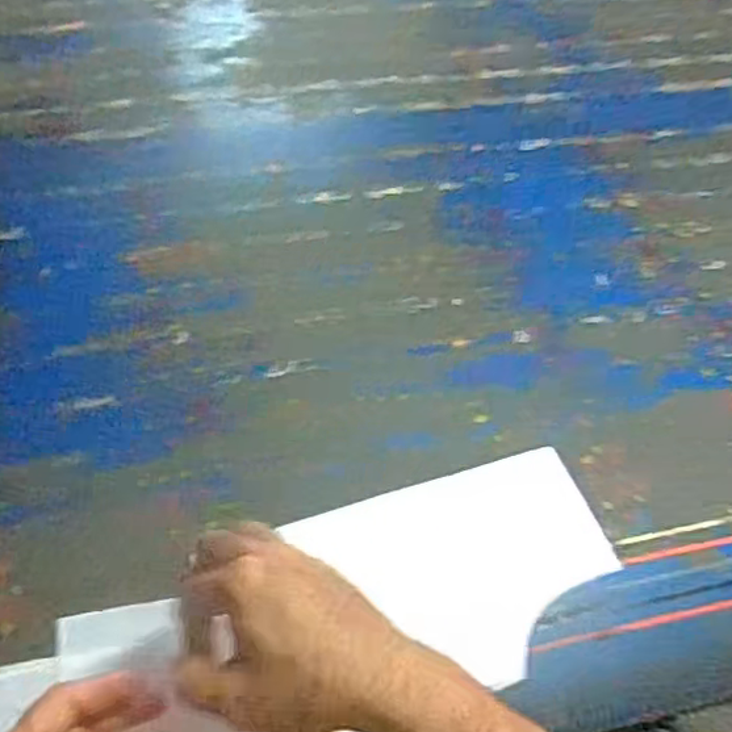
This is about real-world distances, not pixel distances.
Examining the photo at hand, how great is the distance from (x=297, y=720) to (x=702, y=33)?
3.546ft

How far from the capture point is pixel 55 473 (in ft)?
1.933

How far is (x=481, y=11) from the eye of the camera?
109.6 centimetres

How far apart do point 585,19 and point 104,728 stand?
3.461 ft

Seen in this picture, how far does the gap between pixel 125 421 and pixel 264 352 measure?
133 mm

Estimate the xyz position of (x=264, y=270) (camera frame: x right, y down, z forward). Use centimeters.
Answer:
(-9.6, -8.9, 74.5)

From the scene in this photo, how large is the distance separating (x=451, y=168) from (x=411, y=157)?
1.73 inches

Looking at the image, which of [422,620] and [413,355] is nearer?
[422,620]

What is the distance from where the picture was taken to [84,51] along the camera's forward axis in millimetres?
919

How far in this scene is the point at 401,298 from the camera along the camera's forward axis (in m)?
0.743

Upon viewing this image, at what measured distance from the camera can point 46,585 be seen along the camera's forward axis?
21.25 inches

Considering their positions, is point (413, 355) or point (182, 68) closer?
point (413, 355)

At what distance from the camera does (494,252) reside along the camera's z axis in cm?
79.8

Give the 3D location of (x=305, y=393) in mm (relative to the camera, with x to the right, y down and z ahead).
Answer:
(-51, 24, 661)

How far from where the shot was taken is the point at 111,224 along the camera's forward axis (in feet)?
2.474

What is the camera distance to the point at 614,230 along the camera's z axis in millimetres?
847

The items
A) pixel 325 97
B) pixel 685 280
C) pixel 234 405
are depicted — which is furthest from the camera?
pixel 325 97

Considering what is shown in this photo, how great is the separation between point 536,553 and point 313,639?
288 millimetres

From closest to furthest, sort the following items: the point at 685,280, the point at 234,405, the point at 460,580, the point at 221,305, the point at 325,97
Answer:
the point at 460,580
the point at 234,405
the point at 221,305
the point at 685,280
the point at 325,97

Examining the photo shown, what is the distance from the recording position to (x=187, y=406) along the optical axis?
2.094ft

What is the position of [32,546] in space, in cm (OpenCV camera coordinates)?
(-24.3, 13.1, 55.3)

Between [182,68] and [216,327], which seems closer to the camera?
[216,327]

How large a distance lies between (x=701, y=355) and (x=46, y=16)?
82.4 cm
